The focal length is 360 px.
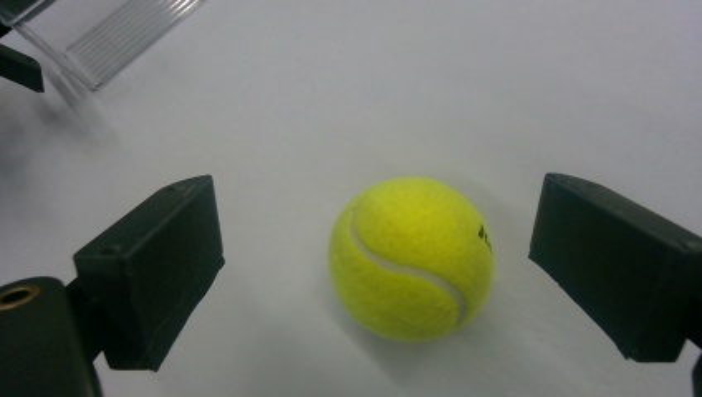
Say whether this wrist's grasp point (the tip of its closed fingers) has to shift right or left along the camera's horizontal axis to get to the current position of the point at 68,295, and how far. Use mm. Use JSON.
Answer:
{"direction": "left", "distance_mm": 57}

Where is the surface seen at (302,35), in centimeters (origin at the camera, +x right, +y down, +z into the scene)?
(-3.9, -13.0, 28.7)

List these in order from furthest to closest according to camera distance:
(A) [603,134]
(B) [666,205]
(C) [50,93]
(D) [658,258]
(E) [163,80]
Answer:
(C) [50,93] > (E) [163,80] > (A) [603,134] > (B) [666,205] > (D) [658,258]

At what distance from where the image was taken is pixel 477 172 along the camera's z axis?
0.195m

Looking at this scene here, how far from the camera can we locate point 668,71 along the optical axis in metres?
0.192

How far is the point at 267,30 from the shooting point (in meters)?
0.302

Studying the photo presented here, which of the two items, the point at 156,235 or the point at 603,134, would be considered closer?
the point at 156,235

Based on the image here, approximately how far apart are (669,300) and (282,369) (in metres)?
0.156

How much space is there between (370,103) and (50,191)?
258 mm

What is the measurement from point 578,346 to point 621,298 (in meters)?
0.099

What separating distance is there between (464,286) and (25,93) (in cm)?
45.5

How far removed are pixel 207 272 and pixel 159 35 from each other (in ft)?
1.105

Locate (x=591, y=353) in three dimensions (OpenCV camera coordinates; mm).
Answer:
(99, 63, 146)

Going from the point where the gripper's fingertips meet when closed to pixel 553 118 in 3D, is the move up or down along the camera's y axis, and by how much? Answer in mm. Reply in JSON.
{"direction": "up", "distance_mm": 51}

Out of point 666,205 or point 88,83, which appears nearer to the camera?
point 666,205

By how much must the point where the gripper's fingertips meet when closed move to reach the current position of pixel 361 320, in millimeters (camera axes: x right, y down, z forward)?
(-5, 39, 22)

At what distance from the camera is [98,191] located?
0.870 feet

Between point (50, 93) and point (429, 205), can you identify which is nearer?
point (429, 205)

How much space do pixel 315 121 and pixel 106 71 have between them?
0.231m

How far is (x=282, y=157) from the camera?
0.233 meters

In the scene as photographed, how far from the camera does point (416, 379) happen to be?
0.516 feet

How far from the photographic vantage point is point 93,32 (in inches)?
14.60

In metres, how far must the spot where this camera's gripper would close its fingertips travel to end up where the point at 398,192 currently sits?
0.022

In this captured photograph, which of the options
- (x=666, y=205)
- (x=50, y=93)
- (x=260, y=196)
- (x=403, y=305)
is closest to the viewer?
(x=403, y=305)

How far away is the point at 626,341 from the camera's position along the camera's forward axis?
6.8cm

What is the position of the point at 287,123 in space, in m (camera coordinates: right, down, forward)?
(-0.043, -0.051, 0.247)

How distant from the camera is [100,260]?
6.0 cm
